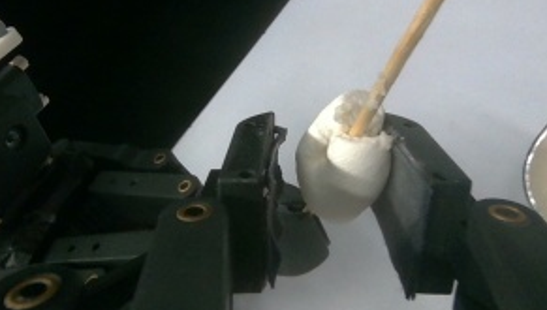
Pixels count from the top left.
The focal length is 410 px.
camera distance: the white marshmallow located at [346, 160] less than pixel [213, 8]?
Yes.
